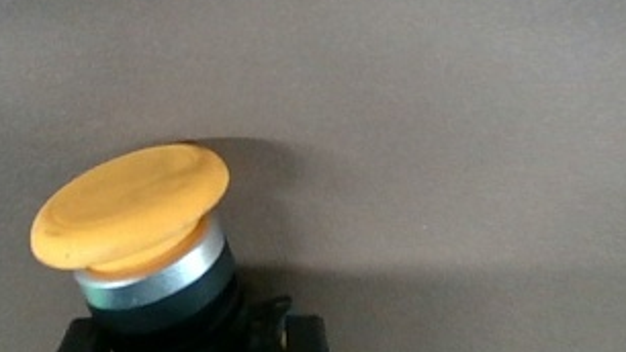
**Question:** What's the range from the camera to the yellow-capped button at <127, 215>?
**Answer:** 5.5 in.

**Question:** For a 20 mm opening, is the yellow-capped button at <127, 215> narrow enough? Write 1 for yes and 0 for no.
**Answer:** 0

